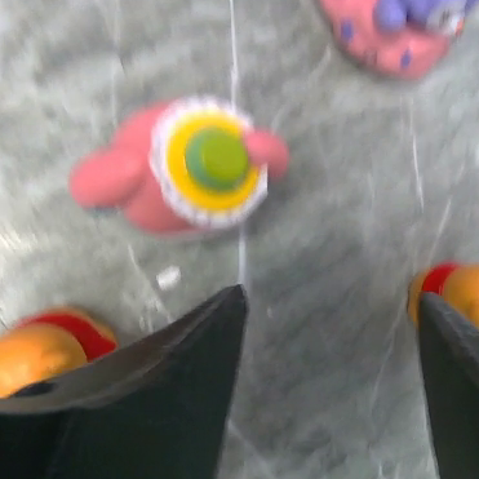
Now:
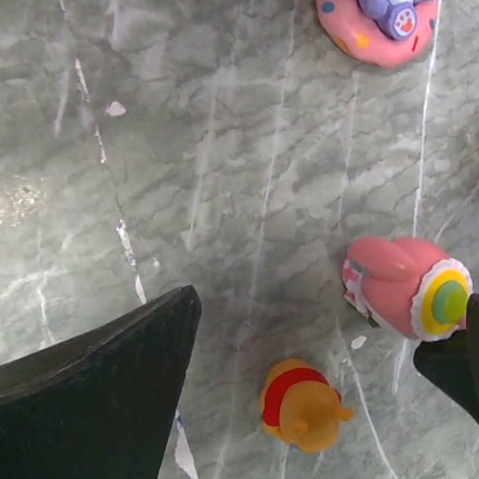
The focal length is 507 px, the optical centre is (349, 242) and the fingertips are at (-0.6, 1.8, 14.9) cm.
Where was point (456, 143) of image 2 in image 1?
[283, 8]
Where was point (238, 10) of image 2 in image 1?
out of view
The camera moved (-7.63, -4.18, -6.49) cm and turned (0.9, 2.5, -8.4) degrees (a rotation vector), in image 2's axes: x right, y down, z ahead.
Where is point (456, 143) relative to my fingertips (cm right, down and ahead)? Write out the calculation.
Match in image 1: (283, 8)
Lens distortion: small
Corrected for the turn = (283, 8) rotated by (-0.9, -2.5, 8.4) degrees = (295, 8)
Parallax in x = 295 − 456 = -161 px
Pixels from centre = 295 − 349 = -54 px
Depth = (focal length × move right − pixels from centre × move ahead) / parallax = (507 × (-7.63) − (-54) × (-6.49)) / (-161) = (-3868.41 − 350.46) / (-161) = -4218.87 / (-161) = 26.2 cm
Right of the camera = (x − centre x) × depth / focal length = (456 − 349) × 26.2 / 507 = 5.5 cm
Down from the camera = (y − centre y) × depth / focal length = (143 − 242) × 26.2 / 507 = -5.1 cm
Offset = (right, down, depth) − fingertips = (5.5, -5.1, 26.2) − (-0.6, 1.8, 14.9) = (6.1, -6.9, 11.3) cm
Would the fingertips close on that exact spot? no
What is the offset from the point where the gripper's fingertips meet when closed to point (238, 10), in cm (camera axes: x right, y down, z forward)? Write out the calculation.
Match in image 1: out of view, so can't triangulate
Depth ≈ 21.4 cm
Right of the camera = (x − centre x) × depth / focal length = (238 − 349) × 21.4 / 507 = -4.7 cm
Down from the camera = (y − centre y) × depth / focal length = (10 − 242) × 21.4 / 507 = -9.8 cm
Offset = (right, down, depth) − fingertips = (-4.7, -9.8, 21.4) − (-0.6, 1.8, 14.9) = (-4.1, -11.6, 6.5) cm
Would the fingertips close on that exact spot? no
